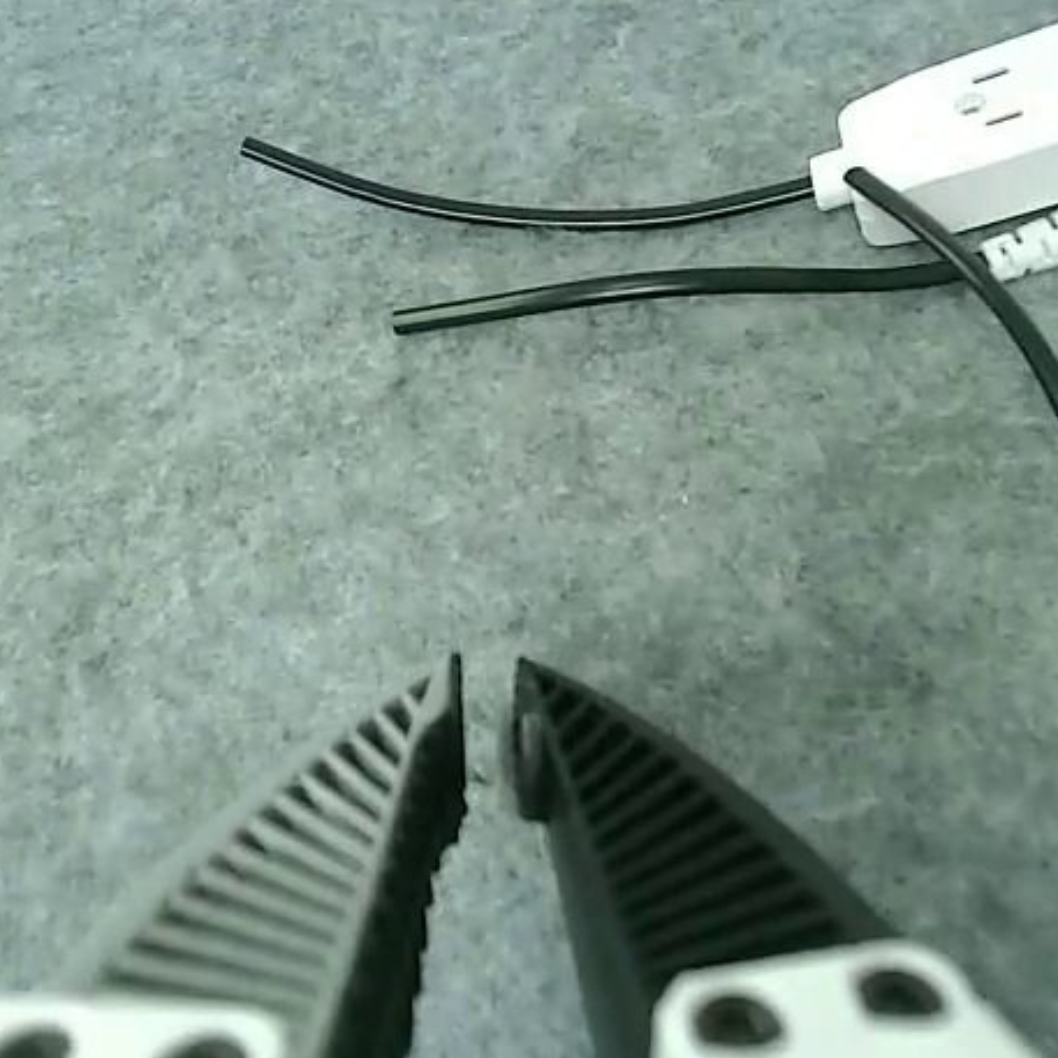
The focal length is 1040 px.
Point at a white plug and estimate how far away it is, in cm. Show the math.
Pixel: (998, 133)
Edges: (940, 66), (994, 221)
Size in pixels = √((994 − 940)² + (221 − 66)²) = 164 px
Real size ≈ 3.3 cm
Depth = focal length × real size / size in pixels = 1040 × 3.3 / 164 = 20.9 cm
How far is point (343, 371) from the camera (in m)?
0.23
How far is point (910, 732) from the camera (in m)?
0.18
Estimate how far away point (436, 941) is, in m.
0.18
